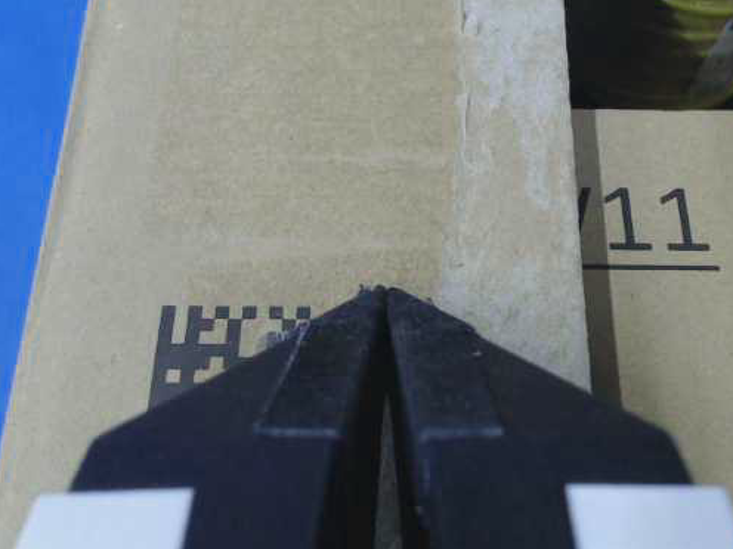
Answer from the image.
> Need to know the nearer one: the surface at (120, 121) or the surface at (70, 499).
The surface at (70, 499), it seems.
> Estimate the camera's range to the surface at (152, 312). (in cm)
Close to 16.1 centimeters.
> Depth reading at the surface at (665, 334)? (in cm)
16.2 centimeters or so.
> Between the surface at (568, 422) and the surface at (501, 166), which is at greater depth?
The surface at (501, 166), I'd say.
